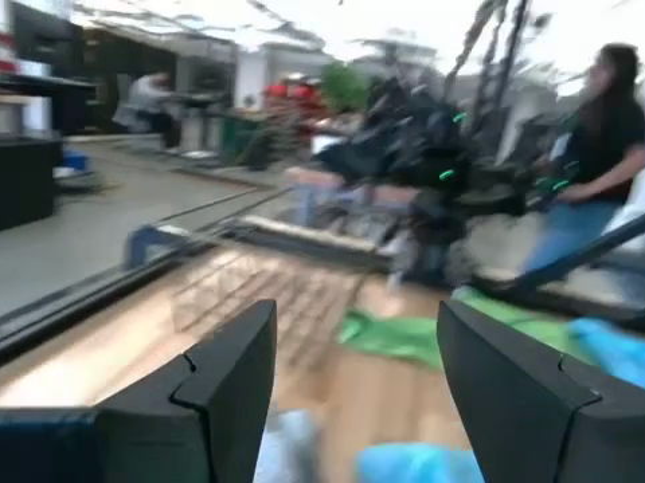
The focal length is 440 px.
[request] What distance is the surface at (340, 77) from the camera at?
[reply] 207 cm.
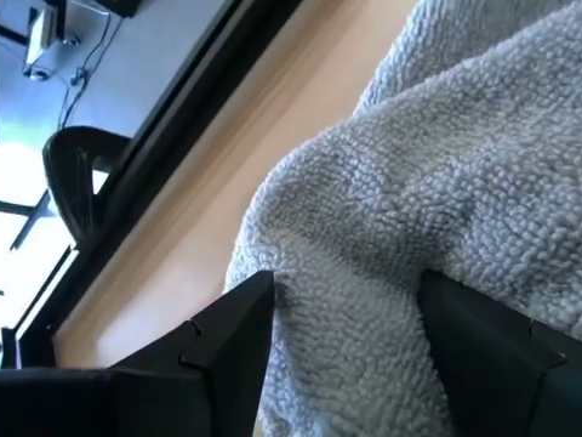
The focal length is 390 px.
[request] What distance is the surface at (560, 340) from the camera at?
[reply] 6 cm.
